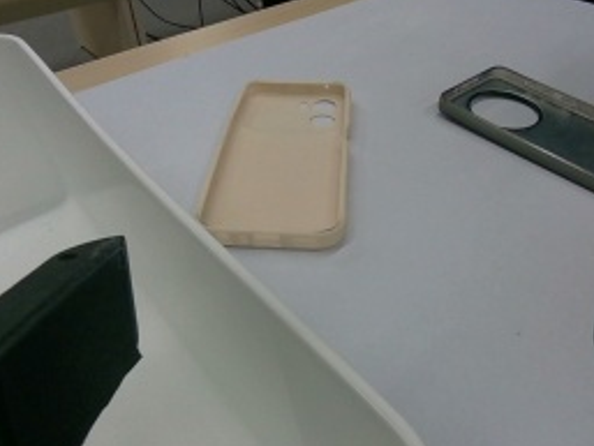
Pick the farther one: the point at x=63, y=112 or the point at x=299, y=19. -> the point at x=299, y=19
what depth is the point at x=299, y=15 at -> 0.567 metres
Say the depth of the point at x=273, y=114. -> 0.371 metres
